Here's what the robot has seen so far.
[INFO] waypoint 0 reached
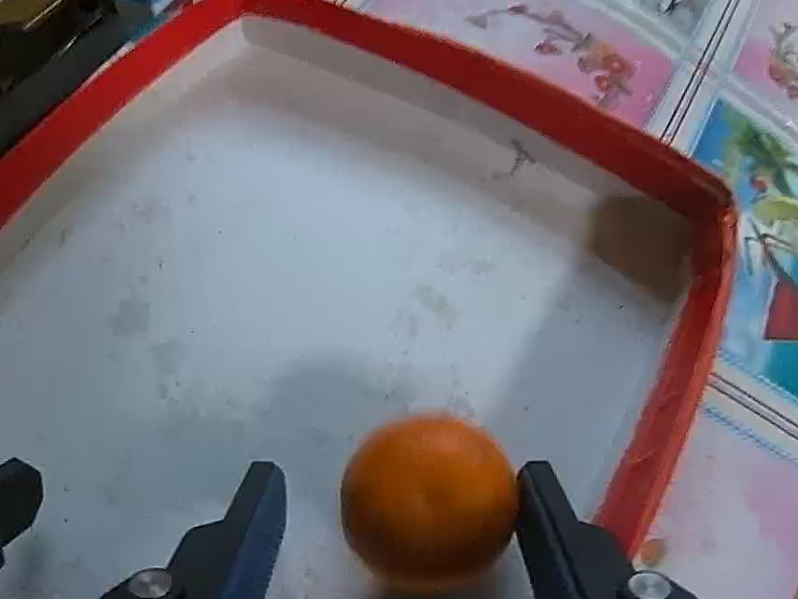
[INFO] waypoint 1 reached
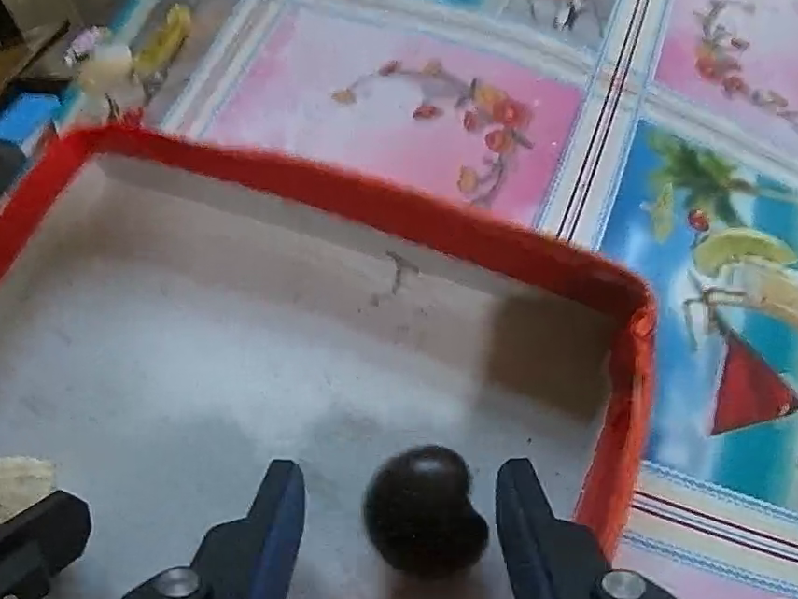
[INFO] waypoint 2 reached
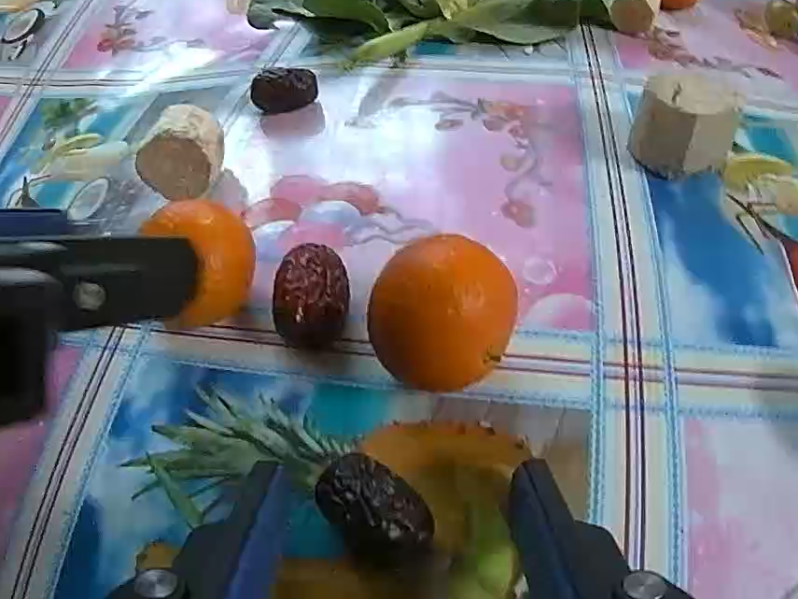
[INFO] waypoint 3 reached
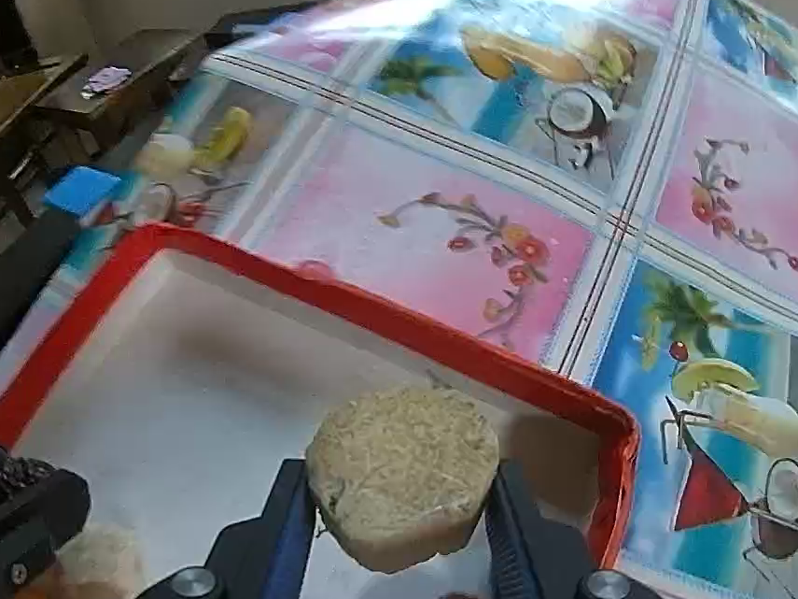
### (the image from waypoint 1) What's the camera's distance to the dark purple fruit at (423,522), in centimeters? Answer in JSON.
{"answer_cm": 10.6}

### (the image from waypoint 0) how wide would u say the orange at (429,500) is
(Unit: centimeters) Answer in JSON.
{"answer_cm": 3.4}

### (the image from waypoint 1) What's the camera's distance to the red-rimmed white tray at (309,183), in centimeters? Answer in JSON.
{"answer_cm": 14.9}

